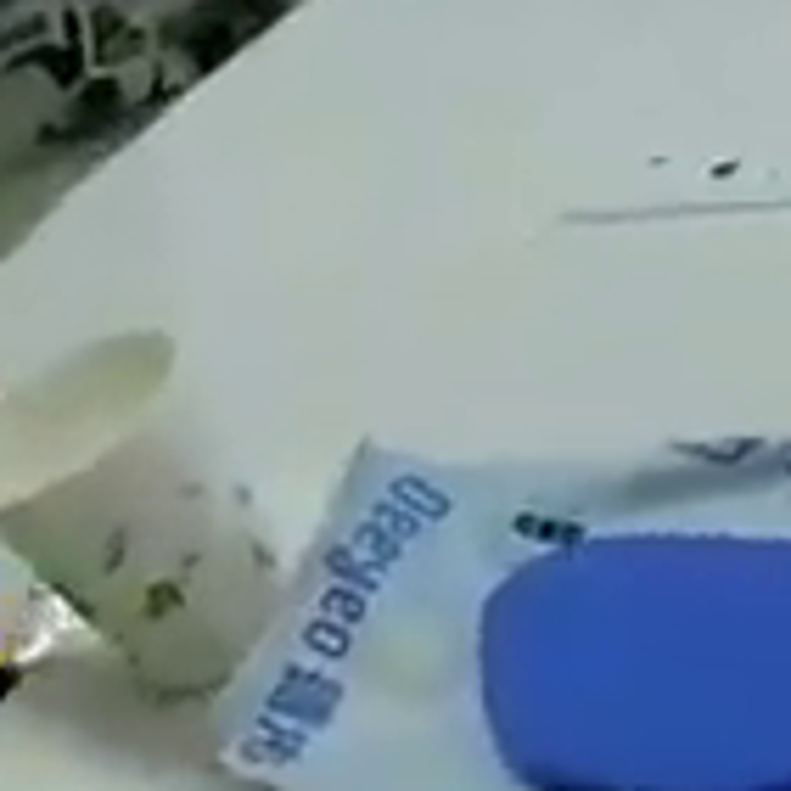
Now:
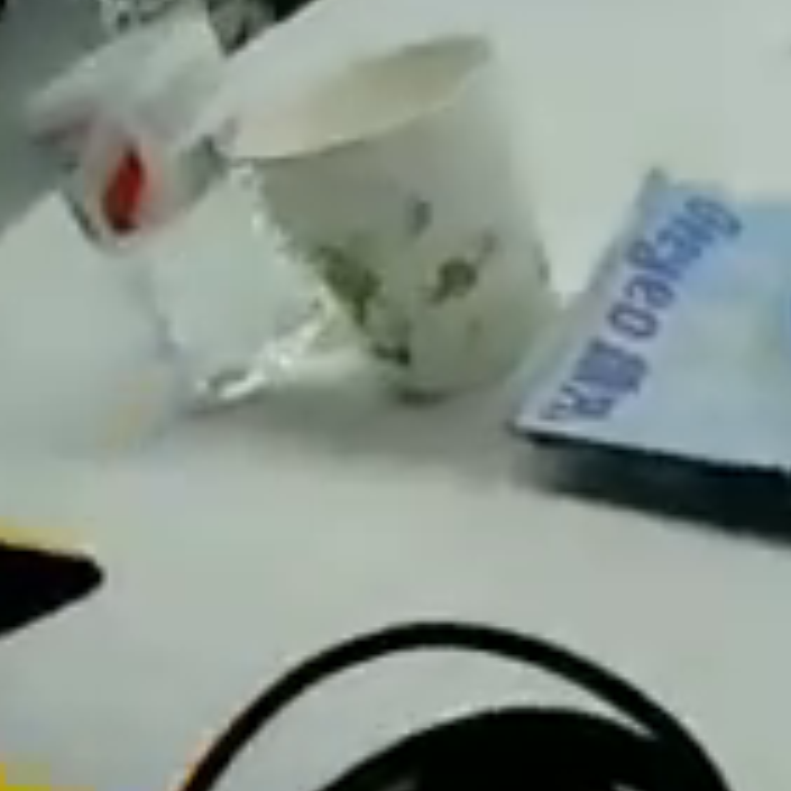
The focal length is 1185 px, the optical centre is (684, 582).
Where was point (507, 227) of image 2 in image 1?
[210, 536]
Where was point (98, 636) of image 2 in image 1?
out of view
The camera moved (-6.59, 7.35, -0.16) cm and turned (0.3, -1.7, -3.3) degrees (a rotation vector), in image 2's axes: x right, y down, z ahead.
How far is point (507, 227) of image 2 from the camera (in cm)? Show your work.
Same point in image 1: (210, 536)
Lens distortion: too large to triangulate
Estimated depth ≈ 28.8 cm
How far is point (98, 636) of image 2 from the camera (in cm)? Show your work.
Same point in image 1: out of view, so can't triangulate
Estimated depth ≈ 28.1 cm
